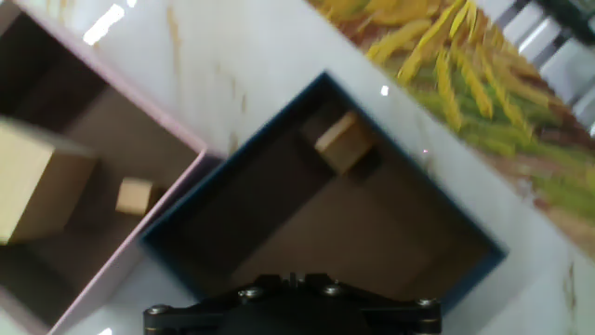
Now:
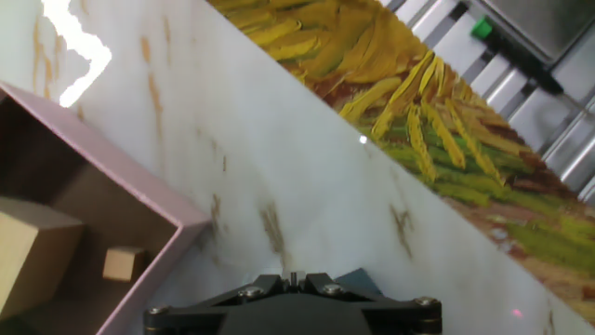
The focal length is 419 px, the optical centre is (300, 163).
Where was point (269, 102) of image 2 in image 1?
[292, 40]
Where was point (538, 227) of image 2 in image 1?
[564, 180]
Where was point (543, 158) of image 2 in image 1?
[573, 111]
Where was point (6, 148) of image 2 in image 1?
[19, 72]
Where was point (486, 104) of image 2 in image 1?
[518, 53]
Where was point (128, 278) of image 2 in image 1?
[142, 211]
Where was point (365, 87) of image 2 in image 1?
[393, 29]
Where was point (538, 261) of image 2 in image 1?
[561, 215]
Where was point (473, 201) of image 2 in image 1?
[498, 151]
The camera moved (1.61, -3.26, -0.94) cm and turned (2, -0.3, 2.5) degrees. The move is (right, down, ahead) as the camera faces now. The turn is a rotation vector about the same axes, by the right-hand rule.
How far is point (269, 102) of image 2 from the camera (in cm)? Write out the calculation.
Match in image 1: (292, 40)
Lens distortion: small
Without the rotation = (292, 40) rotated by (-2, 0.3, -2.5) degrees = (289, 56)
Parallax in y = 56 - 102 = -46 px
Pixels from centre = 56 - 163 = -107 px
Depth = (focal length * move down - pixels from centre * move ahead) / parallax = (419 * (-3.26) - (-107) * (-0.94)) / (-46) = (-1365.94 - 100.58) / (-46) = -1466.52 / (-46) = 31.9 cm
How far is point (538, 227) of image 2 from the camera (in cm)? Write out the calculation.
Match in image 1: (564, 180)
Lens distortion: small
Without the rotation = (564, 180) rotated by (-2, 0.3, -2.5) degrees = (568, 183)
Parallax in y = 183 - 227 = -44 px
Pixels from centre = 183 - 163 = 20 px
Depth = (focal length * move down - pixels from centre * move ahead) / parallax = (419 * (-3.26) - 20 * (-0.94)) / (-44) = (-1365.94 - (-18.8)) / (-44) = -1347.14 / (-44) = 30.6 cm
